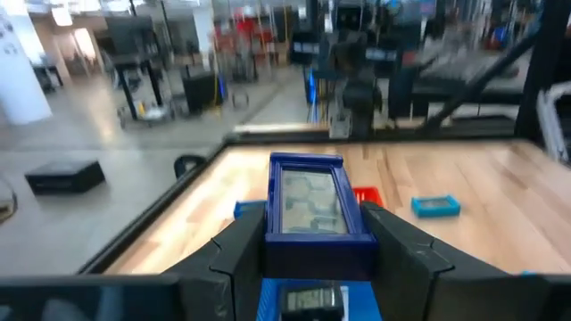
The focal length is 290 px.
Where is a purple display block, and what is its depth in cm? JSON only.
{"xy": [319, 237], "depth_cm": 8.6}
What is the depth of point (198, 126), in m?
3.87
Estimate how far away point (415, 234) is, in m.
0.08
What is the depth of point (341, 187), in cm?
11.3
